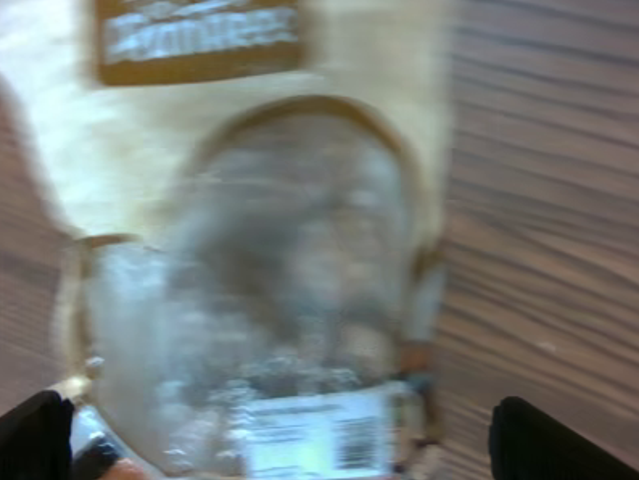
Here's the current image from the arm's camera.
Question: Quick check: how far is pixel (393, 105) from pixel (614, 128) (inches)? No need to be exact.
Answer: 3 in

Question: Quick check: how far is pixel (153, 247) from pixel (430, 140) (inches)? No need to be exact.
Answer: 4 in

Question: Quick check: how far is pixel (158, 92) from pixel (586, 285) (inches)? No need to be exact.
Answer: 6 in

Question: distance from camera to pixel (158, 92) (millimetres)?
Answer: 152 mm

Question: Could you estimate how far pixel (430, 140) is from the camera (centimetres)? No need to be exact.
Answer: 18 cm

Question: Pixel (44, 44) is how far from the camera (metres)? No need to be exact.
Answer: 0.15 m

